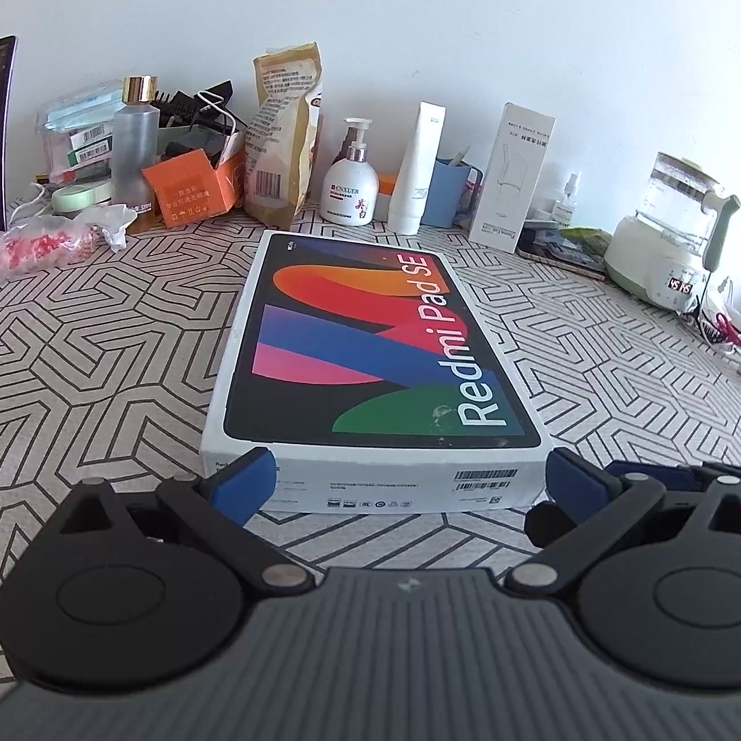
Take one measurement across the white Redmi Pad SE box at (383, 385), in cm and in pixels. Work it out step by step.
Actual span ~ 17.5 cm
Opposite edges: (221, 362), (533, 407)
Apparent span = sqrt((533 - 221)**2 + (407 - 362)**2) = 315 px
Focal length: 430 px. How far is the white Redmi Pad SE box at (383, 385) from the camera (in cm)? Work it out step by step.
Distance = focal length * actual span / apparent span = 430 * 17.5 / 315 = 23.9 cm
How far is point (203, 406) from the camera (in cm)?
23.2
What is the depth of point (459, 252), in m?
0.56
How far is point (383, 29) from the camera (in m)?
0.51
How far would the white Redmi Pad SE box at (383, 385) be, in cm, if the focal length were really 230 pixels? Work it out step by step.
Distance = focal length * actual span / apparent span = 230 * 17.5 / 315 = 12.8 cm
